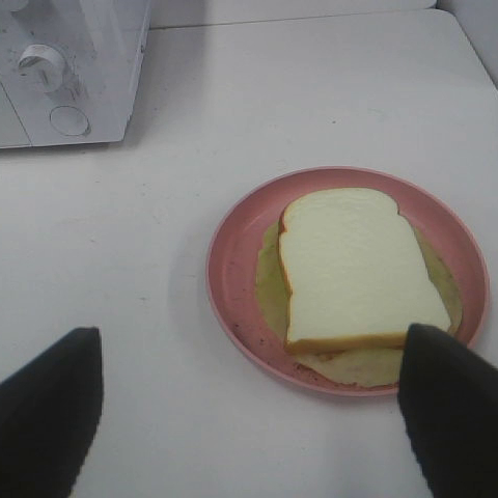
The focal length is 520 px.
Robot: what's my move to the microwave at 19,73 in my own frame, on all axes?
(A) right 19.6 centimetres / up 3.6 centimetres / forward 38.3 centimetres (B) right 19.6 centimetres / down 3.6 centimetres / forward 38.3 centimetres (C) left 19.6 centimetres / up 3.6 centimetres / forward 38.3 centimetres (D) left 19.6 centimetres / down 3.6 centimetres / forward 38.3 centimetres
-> C
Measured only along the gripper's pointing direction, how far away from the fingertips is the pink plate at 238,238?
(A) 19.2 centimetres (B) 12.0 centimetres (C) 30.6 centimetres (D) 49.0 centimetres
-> C
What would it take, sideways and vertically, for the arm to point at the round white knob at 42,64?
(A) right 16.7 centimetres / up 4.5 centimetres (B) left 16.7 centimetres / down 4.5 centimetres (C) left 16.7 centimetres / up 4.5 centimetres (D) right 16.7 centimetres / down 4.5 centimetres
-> C
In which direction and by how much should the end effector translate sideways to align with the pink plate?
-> left 0.4 centimetres
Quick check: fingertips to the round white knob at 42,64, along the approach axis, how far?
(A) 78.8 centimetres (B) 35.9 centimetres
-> B
